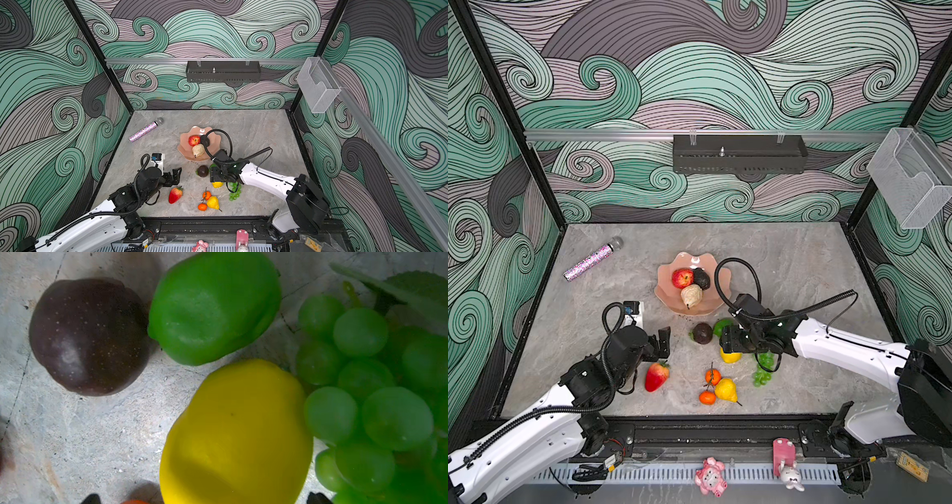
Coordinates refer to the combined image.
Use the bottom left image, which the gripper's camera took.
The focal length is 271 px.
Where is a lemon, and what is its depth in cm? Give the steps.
Pixel: (237, 450)
Edges: (178, 418), (300, 493)
Span in pixels = sqrt((300 - 178)^2 + (493 - 418)^2) = 143 px
Physical span: about 5.6 cm
Distance = focal length * physical span / span in pixels = 271 * 5.6 / 143 = 10.6 cm
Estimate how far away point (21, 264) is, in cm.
19.7
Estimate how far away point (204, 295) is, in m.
0.110
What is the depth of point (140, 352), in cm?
14.1
